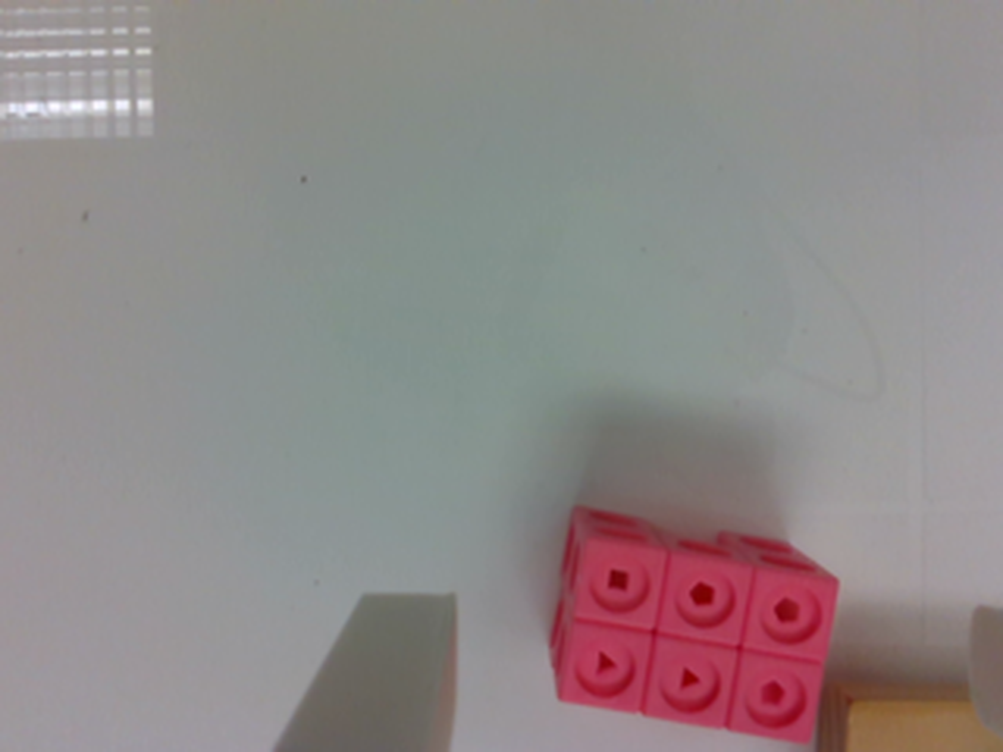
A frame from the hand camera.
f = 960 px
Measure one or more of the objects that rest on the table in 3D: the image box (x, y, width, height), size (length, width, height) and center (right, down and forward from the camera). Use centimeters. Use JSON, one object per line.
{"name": "pink plastic block", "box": [561, 508, 103, 122], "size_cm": [2.2, 2.1, 3.8], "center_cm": [2.6, 4.5, 23.8]}

